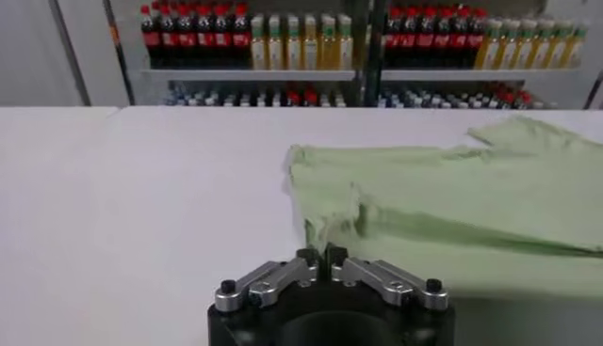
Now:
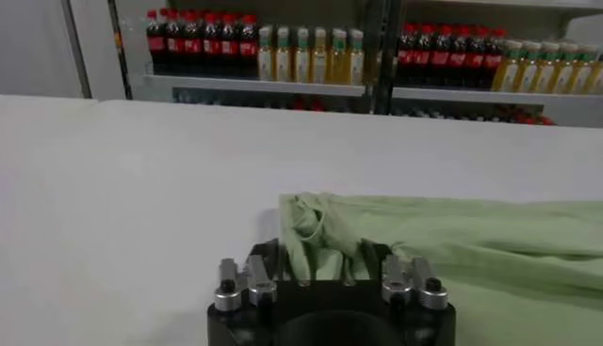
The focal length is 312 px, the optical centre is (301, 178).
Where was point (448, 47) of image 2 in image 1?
[432, 29]
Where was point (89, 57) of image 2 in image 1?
[82, 51]
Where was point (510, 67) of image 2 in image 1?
[491, 45]
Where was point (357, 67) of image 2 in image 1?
[347, 52]
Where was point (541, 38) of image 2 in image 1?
[521, 14]
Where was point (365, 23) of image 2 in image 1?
[352, 6]
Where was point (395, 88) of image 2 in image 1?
[383, 71]
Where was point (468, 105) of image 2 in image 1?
[454, 83]
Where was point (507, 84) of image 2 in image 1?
[489, 62]
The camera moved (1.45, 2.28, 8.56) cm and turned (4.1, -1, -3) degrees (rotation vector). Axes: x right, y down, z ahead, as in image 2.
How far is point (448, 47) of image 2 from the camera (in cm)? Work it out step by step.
In image 1: (432, 29)
Lens distortion: small
Corrected for the turn = (432, 29) rotated by (-4.1, 1, 3) degrees = (441, 61)
Disparity in y = 61 - 47 = 14 px
Pixels from centre = 61 - 178 = -117 px
Depth = (focal length * move down - pixels from centre * move ahead) / disparity = (312 * 2.28 - (-117) * 8.56) / 14 = (711.36 - (-1001.52)) / 14 = 1712.88 / 14 = 122.3 cm
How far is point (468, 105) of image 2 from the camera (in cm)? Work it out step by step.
In image 1: (454, 83)
Lens distortion: small
Corrected for the turn = (454, 83) rotated by (-4.1, 1, 3) degrees = (462, 114)
Disparity in y = 114 - 105 = 9 px, too small to triangulate
Depth ~ 151.8 cm
